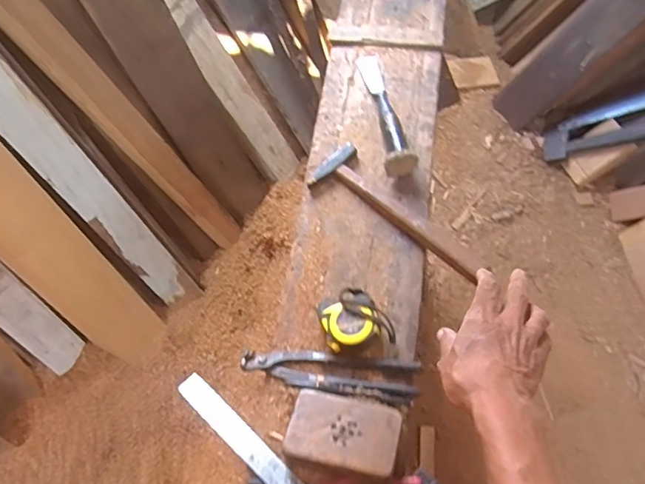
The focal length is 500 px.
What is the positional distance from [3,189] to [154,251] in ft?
0.87

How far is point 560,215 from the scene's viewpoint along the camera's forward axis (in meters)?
1.30

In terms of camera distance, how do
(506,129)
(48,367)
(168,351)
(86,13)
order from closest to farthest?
1. (86,13)
2. (48,367)
3. (168,351)
4. (506,129)

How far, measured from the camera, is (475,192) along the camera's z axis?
1.35m

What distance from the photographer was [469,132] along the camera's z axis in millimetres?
1397

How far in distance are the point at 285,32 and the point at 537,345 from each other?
961mm

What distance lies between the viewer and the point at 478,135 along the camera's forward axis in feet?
4.57

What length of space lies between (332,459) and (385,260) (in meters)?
0.26

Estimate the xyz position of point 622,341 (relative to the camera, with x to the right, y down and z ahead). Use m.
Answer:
(0.732, 0.243, 1.183)

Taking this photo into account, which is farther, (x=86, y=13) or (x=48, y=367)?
(x=48, y=367)

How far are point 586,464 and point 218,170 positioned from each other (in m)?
1.03

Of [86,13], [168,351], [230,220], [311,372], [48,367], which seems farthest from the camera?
[230,220]

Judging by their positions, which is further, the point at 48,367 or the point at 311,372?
the point at 48,367

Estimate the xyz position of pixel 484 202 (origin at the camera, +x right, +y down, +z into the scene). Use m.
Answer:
(0.437, -0.107, 1.326)

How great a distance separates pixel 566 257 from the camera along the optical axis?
125.9 centimetres

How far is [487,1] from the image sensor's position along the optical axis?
1.50 metres

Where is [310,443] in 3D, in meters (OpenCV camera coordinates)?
(-0.013, 0.220, 0.551)

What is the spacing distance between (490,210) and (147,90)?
0.88 meters

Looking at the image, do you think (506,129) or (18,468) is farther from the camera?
(506,129)

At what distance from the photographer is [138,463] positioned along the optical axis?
95.9cm

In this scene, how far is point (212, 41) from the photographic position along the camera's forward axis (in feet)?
3.41

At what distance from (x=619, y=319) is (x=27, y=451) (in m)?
1.28

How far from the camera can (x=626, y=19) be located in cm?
108.6
